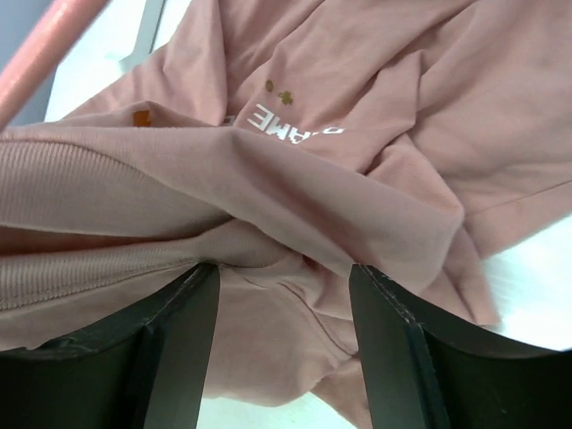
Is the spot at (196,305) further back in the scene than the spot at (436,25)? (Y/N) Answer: N
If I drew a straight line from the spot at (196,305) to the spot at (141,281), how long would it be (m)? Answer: 0.024
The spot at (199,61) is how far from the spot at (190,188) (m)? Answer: 0.176
